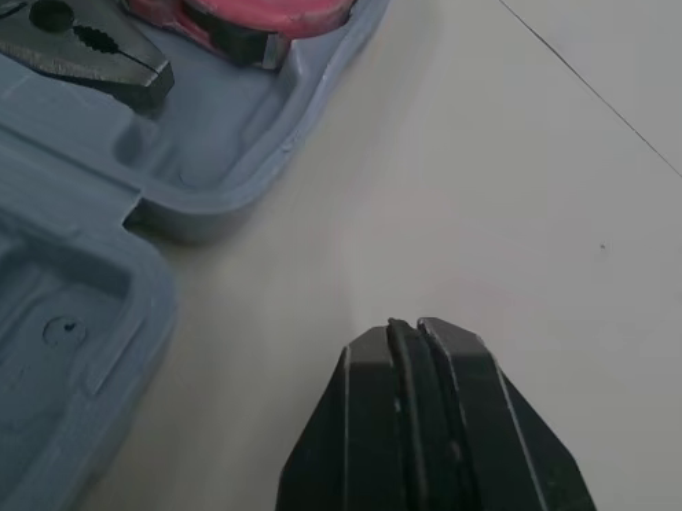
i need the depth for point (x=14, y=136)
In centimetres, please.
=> 10.1 centimetres
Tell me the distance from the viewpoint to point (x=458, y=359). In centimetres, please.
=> 7.2 centimetres
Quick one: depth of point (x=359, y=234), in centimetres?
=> 13.0 centimetres
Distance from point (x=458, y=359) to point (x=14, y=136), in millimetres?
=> 88 millimetres
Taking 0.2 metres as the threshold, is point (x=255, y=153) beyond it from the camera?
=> no
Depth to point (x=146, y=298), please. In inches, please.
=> 3.6 inches
